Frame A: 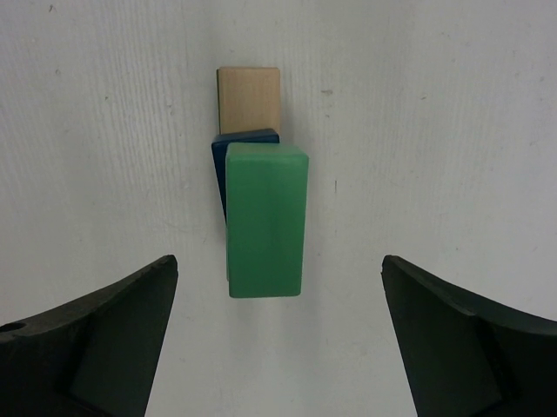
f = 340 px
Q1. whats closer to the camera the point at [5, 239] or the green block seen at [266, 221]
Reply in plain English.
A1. Depth-wise, of the point at [5, 239] and the green block seen at [266, 221], the nearer is the green block seen at [266, 221].

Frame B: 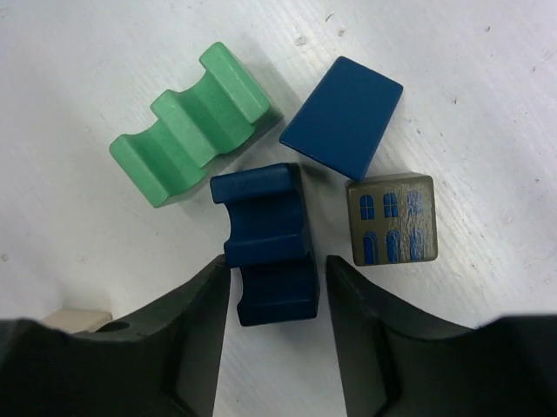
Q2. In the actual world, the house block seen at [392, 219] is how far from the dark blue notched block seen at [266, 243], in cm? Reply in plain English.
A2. Going straight from the house block seen at [392, 219] to the dark blue notched block seen at [266, 243] covers 4.3 centimetres.

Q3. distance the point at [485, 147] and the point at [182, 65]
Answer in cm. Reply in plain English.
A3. The vector from the point at [485, 147] to the point at [182, 65] has a length of 12.1 centimetres.

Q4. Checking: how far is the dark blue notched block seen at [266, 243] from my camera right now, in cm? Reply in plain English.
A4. The estimated depth of the dark blue notched block seen at [266, 243] from the camera is 11.9 centimetres.

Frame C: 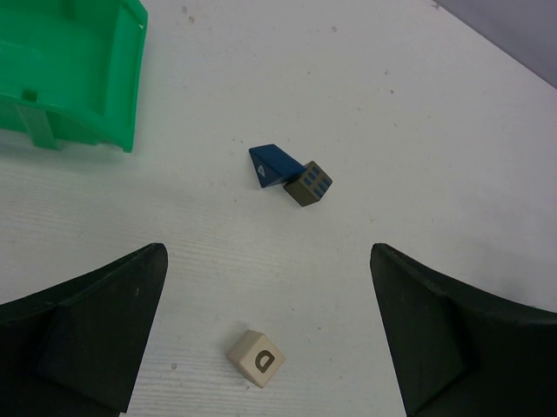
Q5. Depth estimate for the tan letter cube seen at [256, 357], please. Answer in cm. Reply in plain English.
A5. The tan letter cube seen at [256, 357] is at a depth of 26.1 centimetres.

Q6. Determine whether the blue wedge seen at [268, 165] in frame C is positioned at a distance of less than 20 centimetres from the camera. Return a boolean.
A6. false

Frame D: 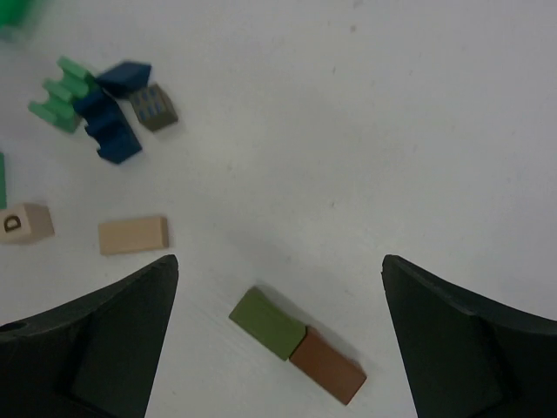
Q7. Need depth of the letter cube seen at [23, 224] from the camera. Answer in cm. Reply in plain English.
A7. The letter cube seen at [23, 224] sits 29.3 centimetres from the camera.

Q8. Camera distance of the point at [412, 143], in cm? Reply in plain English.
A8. The point at [412, 143] appears at a camera distance of 31.2 centimetres.

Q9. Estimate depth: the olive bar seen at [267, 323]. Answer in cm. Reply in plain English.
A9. The olive bar seen at [267, 323] sits 27.5 centimetres from the camera.

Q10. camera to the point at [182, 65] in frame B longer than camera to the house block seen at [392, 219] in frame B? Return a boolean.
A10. true

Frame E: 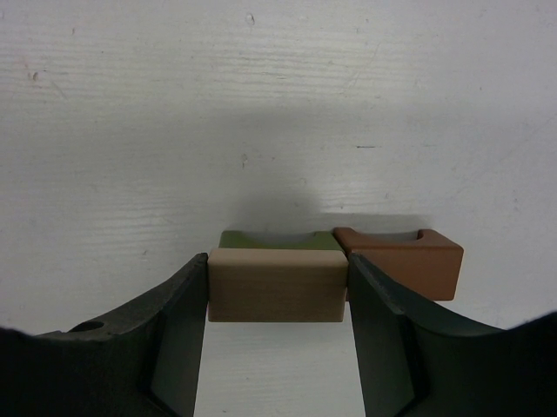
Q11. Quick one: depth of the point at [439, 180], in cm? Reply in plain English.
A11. Seen from the camera, the point at [439, 180] lies at a depth of 18.1 centimetres.

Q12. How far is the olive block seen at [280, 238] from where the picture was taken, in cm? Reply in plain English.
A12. From where the picture was taken, the olive block seen at [280, 238] is about 18.1 centimetres away.

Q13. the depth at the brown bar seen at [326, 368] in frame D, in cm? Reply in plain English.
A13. Relative to the camera, the brown bar seen at [326, 368] in frame D sits at a depth of 27.2 centimetres.

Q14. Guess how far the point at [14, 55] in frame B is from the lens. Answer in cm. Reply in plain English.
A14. The point at [14, 55] in frame B sits 15.0 centimetres from the camera.

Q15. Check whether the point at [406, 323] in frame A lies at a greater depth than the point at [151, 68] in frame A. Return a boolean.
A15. false

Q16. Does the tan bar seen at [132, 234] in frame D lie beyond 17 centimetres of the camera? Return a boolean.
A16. true

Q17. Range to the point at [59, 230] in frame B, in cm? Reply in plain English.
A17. The depth of the point at [59, 230] in frame B is 16.2 centimetres.

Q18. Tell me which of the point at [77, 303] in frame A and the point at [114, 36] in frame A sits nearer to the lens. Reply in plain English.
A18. Comparing how far the point at [77, 303] in frame A and the point at [114, 36] in frame A are from the camera, the nearer is the point at [77, 303] in frame A.

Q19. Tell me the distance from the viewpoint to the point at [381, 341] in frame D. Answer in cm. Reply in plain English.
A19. The distance from the camera to the point at [381, 341] in frame D is 29.9 centimetres.

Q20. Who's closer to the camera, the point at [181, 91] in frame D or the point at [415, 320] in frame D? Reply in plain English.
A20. Between the point at [181, 91] in frame D and the point at [415, 320] in frame D, the one more in the foreground is the point at [415, 320] in frame D.

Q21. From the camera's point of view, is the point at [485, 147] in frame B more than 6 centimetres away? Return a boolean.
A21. true

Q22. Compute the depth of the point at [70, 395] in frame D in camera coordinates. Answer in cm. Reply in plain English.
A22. Seen from the camera, the point at [70, 395] in frame D lies at a depth of 7.3 centimetres.

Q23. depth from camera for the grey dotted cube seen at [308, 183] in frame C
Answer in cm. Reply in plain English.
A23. The range from the camera to the grey dotted cube seen at [308, 183] in frame C is 31.7 centimetres.

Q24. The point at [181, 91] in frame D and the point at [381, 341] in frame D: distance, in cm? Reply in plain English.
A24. The distance separating the point at [181, 91] in frame D and the point at [381, 341] in frame D is roughly 29.4 centimetres.

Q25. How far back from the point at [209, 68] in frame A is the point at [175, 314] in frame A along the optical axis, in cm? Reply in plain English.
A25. The point at [175, 314] in frame A is more remote from the camera than the point at [209, 68] in frame A by 5.2 centimetres.

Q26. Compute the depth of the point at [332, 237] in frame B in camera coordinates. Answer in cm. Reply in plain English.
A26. The point at [332, 237] in frame B appears at a camera distance of 14.0 centimetres.

